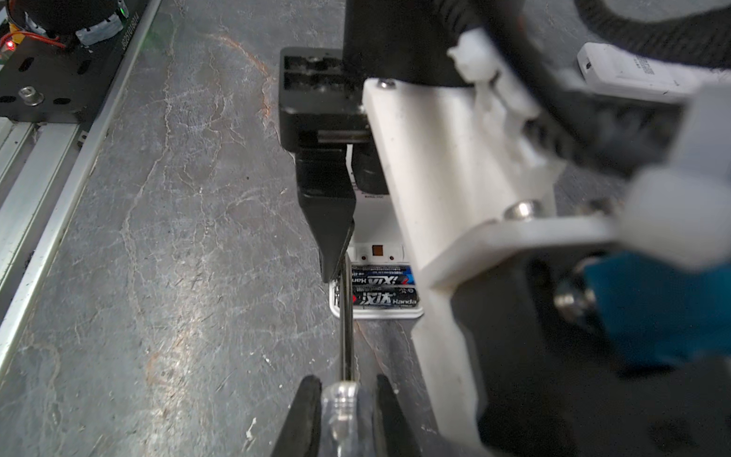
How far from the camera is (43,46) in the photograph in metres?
0.225

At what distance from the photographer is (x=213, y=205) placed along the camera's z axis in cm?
19.6

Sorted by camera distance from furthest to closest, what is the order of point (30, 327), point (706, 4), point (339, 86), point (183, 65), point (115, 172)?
point (706, 4) > point (183, 65) > point (115, 172) > point (30, 327) > point (339, 86)

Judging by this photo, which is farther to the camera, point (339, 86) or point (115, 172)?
point (115, 172)

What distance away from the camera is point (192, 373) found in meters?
0.154

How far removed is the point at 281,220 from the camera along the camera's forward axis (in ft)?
0.649

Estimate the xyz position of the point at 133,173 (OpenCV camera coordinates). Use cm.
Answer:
(-15.4, -3.5, 19.9)

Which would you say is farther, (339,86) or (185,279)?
(185,279)

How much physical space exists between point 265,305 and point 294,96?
0.381ft

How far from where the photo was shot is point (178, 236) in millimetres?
184

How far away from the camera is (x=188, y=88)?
0.784 ft

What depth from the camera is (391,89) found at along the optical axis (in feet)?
0.300

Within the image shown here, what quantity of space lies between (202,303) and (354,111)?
134 millimetres

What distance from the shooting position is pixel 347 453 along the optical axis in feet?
0.226

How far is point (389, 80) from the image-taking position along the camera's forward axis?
0.092 meters

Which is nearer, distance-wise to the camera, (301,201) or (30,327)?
(301,201)

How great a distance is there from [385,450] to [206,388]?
122 millimetres

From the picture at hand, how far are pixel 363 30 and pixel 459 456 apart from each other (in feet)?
0.565

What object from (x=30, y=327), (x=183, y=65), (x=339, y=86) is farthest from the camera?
(x=183, y=65)

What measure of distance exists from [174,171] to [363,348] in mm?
162

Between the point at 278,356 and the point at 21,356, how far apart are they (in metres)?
0.124

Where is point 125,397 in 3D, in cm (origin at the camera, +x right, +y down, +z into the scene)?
(-11.4, 7.5, 14.5)

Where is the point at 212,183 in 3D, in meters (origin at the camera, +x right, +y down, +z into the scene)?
(-0.102, -0.029, 0.203)
